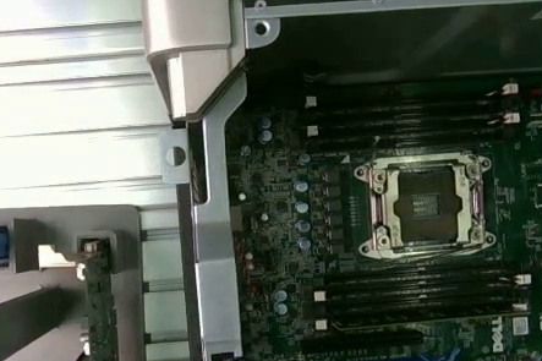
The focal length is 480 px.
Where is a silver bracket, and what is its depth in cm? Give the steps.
Position in the image: (174, 148)
Opposite edges: (172, 129), (176, 184)
Apparent span = sqrt((176 - 172)^2 + (184 - 129)^2) = 55 px
Real span: about 2.5 cm
Depth = focal length * real span / apparent span = 480 * 2.5 / 55 = 21.8 cm
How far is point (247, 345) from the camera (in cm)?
35.2
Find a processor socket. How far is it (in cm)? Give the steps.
Position in the image: (425, 196)
Opposite edges: (369, 209), (483, 201)
Apparent span = sqrt((483 - 369)^2 + (209 - 201)^2) = 114 px
Real span: about 8.4 cm
Depth = focal length * real span / apparent span = 480 * 8.4 / 114 = 35.4 cm
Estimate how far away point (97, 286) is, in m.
0.301
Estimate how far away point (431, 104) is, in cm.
34.6
